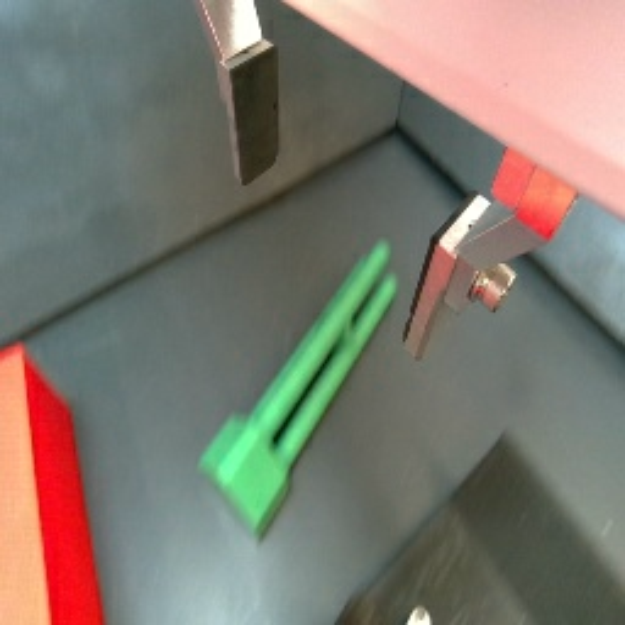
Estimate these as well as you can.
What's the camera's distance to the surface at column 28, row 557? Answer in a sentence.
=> Seen from the camera, the surface at column 28, row 557 lies at a depth of 5.7 in.
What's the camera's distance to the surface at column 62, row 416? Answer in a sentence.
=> Seen from the camera, the surface at column 62, row 416 lies at a depth of 8.3 in.
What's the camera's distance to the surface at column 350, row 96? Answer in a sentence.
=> Seen from the camera, the surface at column 350, row 96 lies at a depth of 12.7 in.
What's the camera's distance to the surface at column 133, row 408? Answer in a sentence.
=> Seen from the camera, the surface at column 133, row 408 lies at a depth of 9.0 in.
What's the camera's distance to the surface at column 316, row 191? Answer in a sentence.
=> Seen from the camera, the surface at column 316, row 191 lies at a depth of 12.4 in.
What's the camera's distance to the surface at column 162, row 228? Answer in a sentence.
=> Seen from the camera, the surface at column 162, row 228 lies at a depth of 10.7 in.
